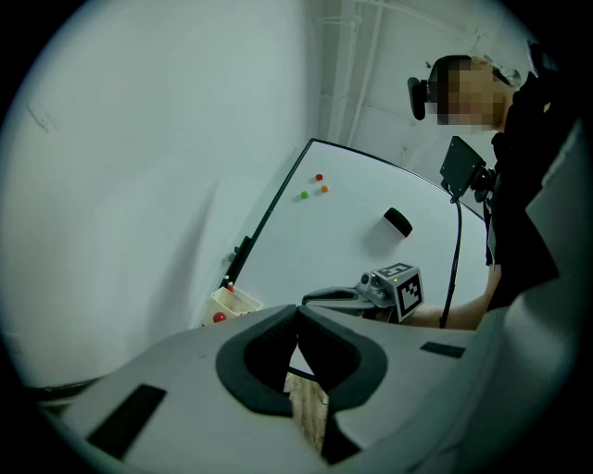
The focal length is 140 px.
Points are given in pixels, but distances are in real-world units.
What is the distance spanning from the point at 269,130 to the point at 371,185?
3.070 feet

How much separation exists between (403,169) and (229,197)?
3.276ft

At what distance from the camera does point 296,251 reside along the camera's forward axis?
1.409ft

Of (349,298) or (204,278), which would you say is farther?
(204,278)

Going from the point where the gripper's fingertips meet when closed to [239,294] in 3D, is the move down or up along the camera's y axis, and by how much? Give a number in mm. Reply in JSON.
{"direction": "down", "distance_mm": 124}

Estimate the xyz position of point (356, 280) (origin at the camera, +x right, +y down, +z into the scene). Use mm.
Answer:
(181, 135, 387)

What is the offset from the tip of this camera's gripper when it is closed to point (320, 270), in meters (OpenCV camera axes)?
(0.065, 0.051, 0.295)

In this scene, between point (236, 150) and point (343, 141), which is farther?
point (343, 141)

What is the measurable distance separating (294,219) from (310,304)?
1.049 feet

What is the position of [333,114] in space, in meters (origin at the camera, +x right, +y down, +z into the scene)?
(0.583, -1.890, 1.729)

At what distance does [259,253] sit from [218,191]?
1.849ft

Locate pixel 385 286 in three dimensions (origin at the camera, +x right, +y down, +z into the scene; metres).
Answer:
(0.138, 0.077, 0.185)

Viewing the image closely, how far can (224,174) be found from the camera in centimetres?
74.1

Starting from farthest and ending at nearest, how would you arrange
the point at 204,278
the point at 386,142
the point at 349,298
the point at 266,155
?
1. the point at 386,142
2. the point at 266,155
3. the point at 204,278
4. the point at 349,298

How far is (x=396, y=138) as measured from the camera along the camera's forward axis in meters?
1.812

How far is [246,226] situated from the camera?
1176 mm

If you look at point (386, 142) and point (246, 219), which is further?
point (386, 142)

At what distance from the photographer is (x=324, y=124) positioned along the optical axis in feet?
6.566

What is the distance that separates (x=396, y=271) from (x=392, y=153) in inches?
116.77

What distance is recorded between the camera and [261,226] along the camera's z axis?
463mm

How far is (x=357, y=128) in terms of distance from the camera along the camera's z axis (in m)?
1.933

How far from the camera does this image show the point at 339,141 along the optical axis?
2201 millimetres

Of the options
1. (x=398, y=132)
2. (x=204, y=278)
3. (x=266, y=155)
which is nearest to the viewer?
(x=204, y=278)

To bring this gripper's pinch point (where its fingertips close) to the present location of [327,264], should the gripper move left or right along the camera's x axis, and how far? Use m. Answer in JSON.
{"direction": "right", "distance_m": 0.088}

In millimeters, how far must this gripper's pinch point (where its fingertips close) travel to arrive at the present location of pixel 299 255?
315

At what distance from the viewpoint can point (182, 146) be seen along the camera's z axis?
16.84 inches

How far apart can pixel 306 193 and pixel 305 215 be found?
3.41 inches
